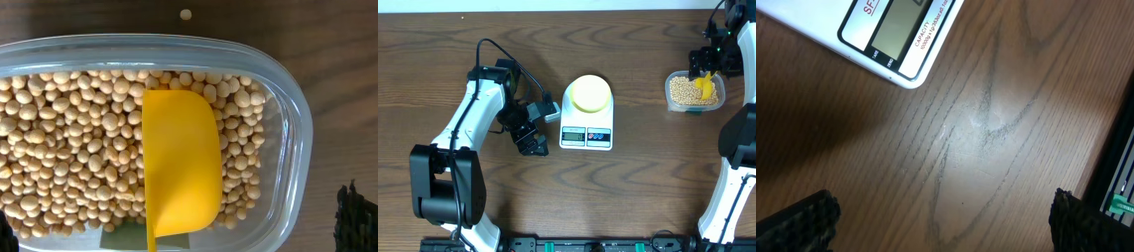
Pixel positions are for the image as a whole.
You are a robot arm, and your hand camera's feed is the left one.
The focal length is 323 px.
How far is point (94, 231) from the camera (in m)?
0.173
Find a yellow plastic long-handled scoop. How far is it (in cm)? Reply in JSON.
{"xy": [182, 163], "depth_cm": 13.3}
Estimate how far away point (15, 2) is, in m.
0.177
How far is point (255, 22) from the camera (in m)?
0.182
